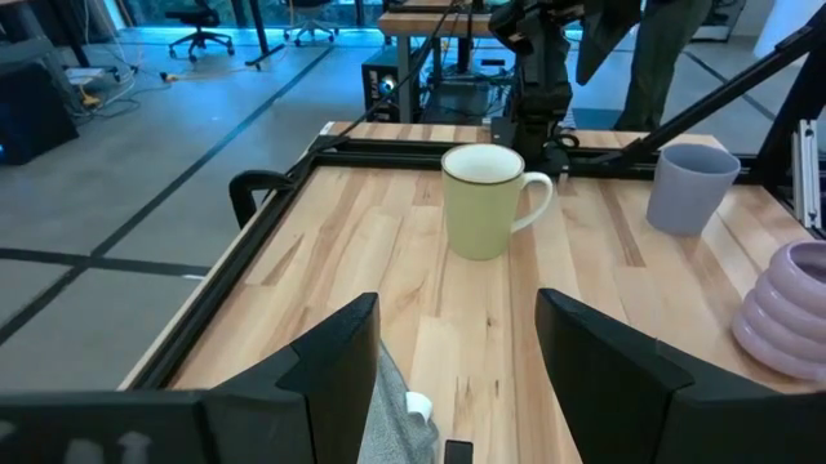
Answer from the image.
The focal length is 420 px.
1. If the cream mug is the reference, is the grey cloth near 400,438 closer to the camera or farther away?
closer
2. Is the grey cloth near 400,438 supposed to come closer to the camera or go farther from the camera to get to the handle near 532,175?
farther
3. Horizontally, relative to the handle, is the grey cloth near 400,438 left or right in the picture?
left
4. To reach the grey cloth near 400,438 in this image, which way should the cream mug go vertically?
down
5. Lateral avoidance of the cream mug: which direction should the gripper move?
left
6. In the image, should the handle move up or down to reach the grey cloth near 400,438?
down
